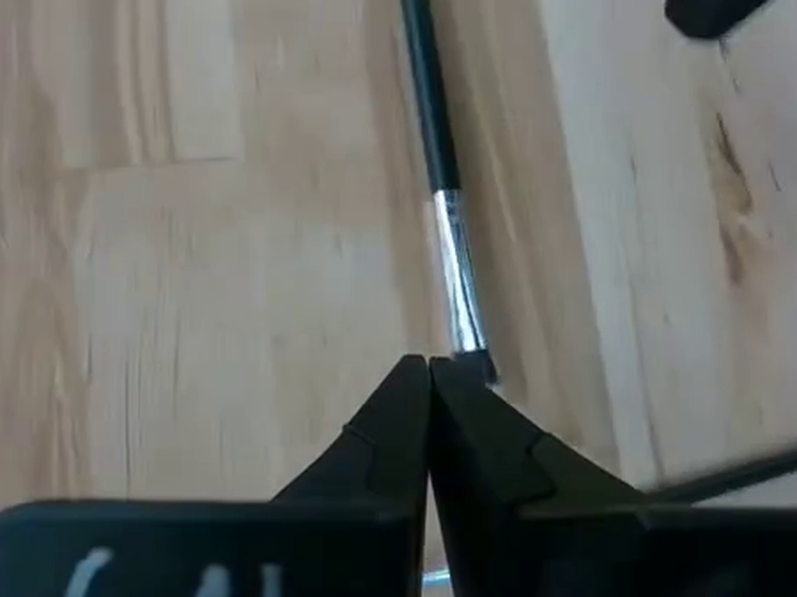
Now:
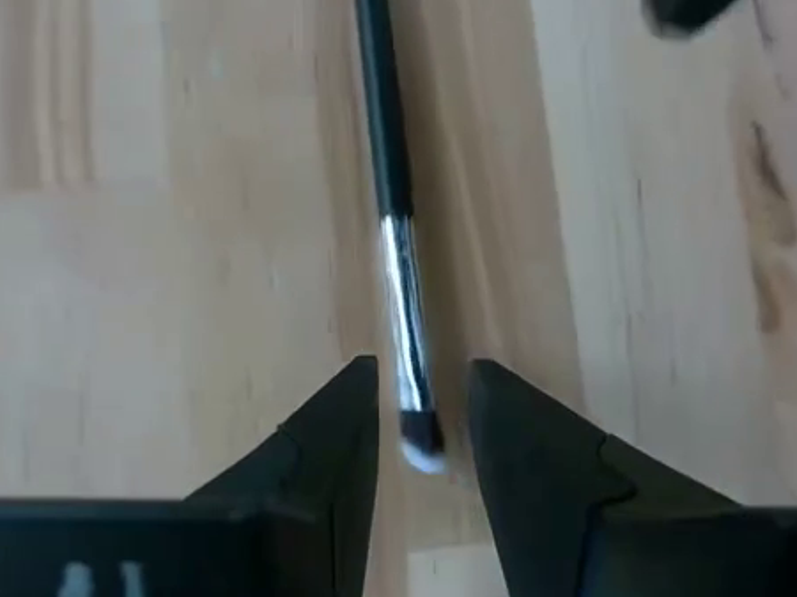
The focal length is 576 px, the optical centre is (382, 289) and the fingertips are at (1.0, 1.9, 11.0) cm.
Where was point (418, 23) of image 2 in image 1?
[452, 23]
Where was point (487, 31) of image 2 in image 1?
[508, 31]
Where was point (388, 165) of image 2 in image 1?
[438, 146]
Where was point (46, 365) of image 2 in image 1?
[141, 325]
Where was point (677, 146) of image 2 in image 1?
[660, 130]
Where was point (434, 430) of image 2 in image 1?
[489, 366]
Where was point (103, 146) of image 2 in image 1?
[184, 128]
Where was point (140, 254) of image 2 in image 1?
[222, 223]
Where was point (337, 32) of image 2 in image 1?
[385, 28]
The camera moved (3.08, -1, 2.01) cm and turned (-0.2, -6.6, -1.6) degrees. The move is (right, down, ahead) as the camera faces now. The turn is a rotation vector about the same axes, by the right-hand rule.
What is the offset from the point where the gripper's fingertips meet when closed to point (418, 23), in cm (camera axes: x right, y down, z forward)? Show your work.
In image 1: (452, 23)
Lens distortion: small
Without the rotation = (452, 23) rotated by (0.2, 6.6, 1.6) degrees = (528, 18)
Disparity in x = 528 − 418 = 110 px
Pixels from centre = 528 − 382 = 146 px
Depth = (focal length × move right − pixels from centre × move ahead) / disparity = (576 × 3.08 − 146 × 2.01) / 110 = (1774.08 − 293.46) / 110 = 1480.62 / 110 = 13.5 cm
Right of the camera = (x − centre x) × depth / focal length = (418 − 382) × 13.5 / 576 = 0.8 cm
Down from the camera = (y − centre y) × depth / focal length = (23 − 289) × 13.5 / 576 = -6.2 cm
Offset = (right, down, depth) − fingertips = (0.8, -6.2, 13.5) − (1.0, 1.9, 11.0) = (-0.2, -8.1, 2.5) cm
Would closing now pinch that exact spot? no
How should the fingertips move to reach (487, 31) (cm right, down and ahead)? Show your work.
In image 1: (508, 31)
Lens distortion: small
Without the rotation = (508, 31) rotated by (0.2, 6.6, 1.6) degrees = (587, 25)
Disparity in x = 587 − 487 = 100 px
Pixels from centre = 587 − 382 = 205 px
Depth = (focal length × move right − pixels from centre × move ahead) / disparity = (576 × 3.08 − 205 × 2.01) / 100 = (1774.08 − 412.05) / 100 = 1362.03 / 100 = 13.6 cm
Right of the camera = (x − centre x) × depth / focal length = (487 − 382) × 13.6 / 576 = 2.5 cm
Down from the camera = (y − centre y) × depth / focal length = (31 − 289) × 13.6 / 576 = -6.1 cm
Offset = (right, down, depth) − fingertips = (2.5, -6.1, 13.6) − (1.0, 1.9, 11.0) = (1.5, -8.0, 2.6) cm
Would closing now pinch that exact spot? no
